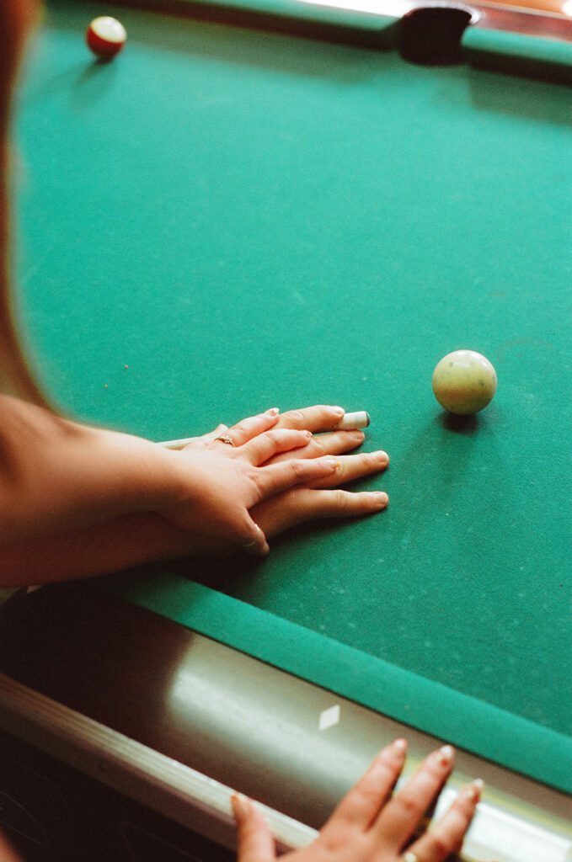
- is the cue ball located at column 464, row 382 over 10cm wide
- No.
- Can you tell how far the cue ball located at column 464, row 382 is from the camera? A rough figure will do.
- 94cm.
